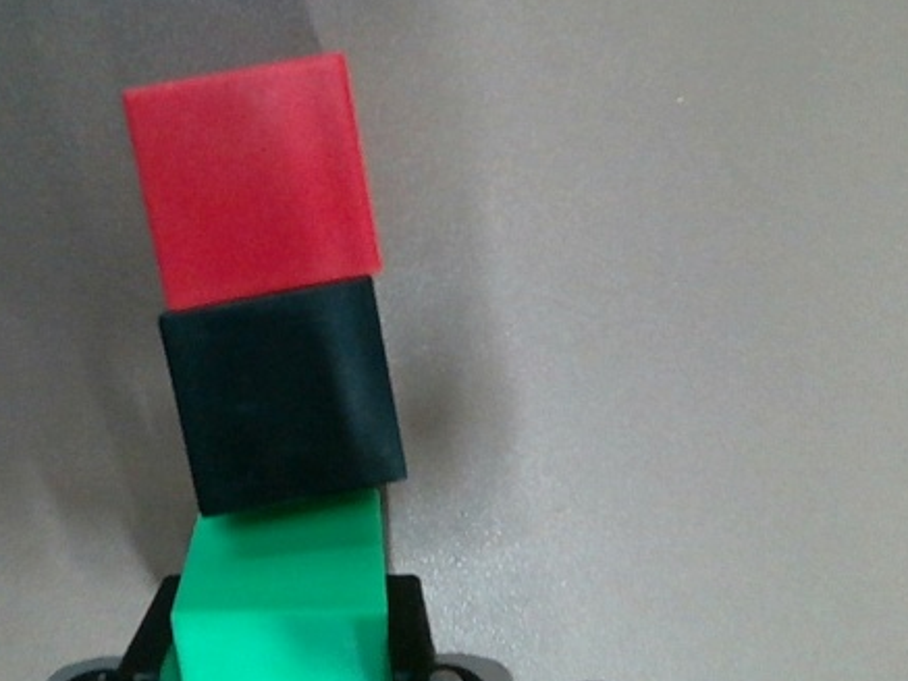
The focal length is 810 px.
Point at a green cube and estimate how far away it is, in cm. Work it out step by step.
Position in the image: (281, 613)
Opposite edges: (176, 639), (387, 626)
Apparent size = √((387 − 176)² + (639 − 626)²) = 211 px
True size ≈ 3.3 cm
Depth = focal length × true size / apparent size = 810 × 3.3 / 211 = 12.7 cm
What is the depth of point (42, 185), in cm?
15.7
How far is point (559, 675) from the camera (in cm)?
17.8
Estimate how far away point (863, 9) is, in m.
0.161
